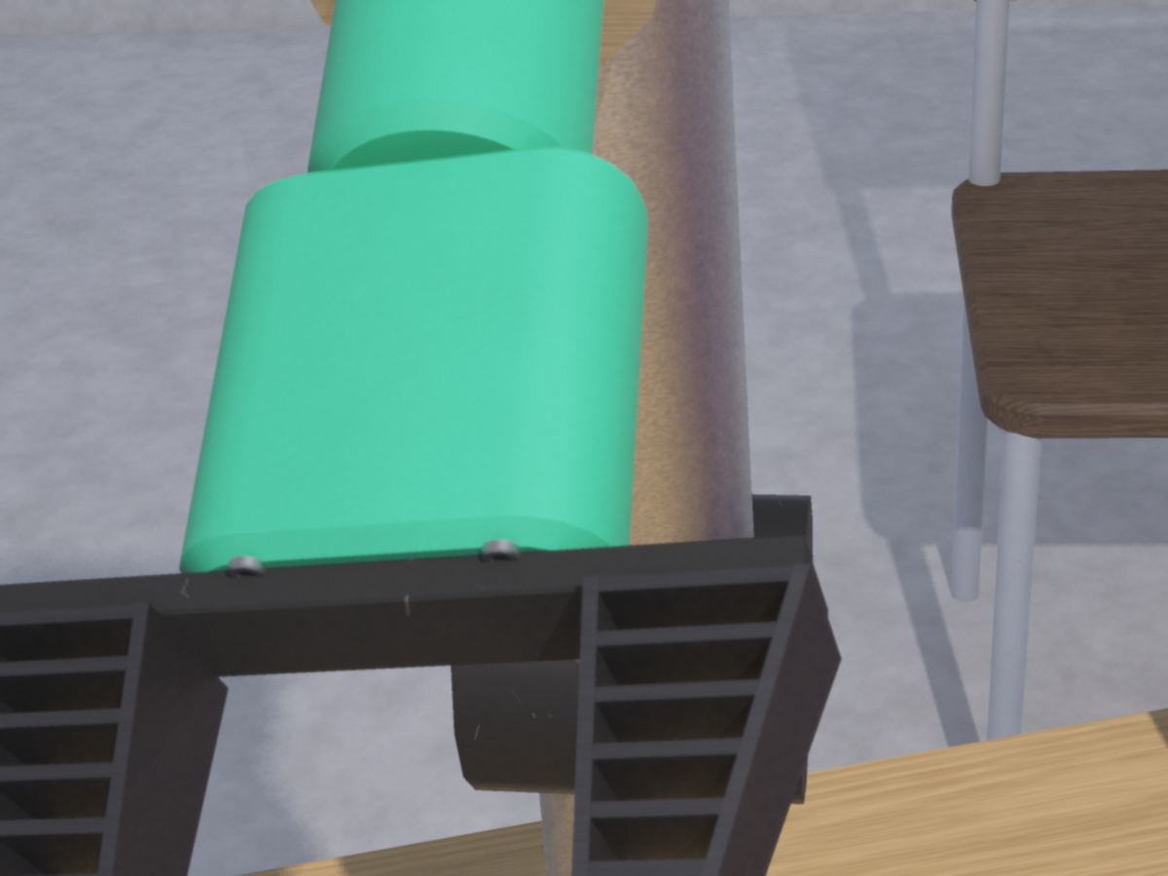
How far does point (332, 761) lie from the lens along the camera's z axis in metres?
1.922

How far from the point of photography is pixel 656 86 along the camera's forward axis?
373 mm

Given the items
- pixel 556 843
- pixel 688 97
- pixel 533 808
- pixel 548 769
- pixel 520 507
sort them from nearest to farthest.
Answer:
pixel 520 507, pixel 688 97, pixel 548 769, pixel 556 843, pixel 533 808

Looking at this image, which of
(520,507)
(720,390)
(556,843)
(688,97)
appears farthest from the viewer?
(556,843)

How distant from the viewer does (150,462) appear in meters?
2.397

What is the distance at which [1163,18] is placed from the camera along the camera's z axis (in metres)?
3.409

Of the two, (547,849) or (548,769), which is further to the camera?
(547,849)

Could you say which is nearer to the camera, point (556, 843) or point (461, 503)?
point (461, 503)

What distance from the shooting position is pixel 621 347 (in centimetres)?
27.4

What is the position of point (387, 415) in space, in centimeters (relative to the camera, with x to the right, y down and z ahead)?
(-2.5, -0.3, 26.6)

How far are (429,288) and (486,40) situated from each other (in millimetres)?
40

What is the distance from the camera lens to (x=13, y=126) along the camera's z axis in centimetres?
330.7

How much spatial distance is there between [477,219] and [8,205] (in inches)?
114.31

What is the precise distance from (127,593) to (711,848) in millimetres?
86

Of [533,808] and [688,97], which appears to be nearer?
[688,97]

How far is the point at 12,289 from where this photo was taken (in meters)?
2.804

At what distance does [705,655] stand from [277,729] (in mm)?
1768

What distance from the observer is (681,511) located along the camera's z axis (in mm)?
455

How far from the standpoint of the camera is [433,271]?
0.277 m

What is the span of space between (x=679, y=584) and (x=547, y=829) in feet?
1.063

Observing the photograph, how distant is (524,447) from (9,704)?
0.077 m

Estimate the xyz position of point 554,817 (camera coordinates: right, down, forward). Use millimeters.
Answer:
(-8, 100, 543)

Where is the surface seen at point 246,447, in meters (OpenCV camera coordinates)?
(-0.044, 0.001, 0.270)
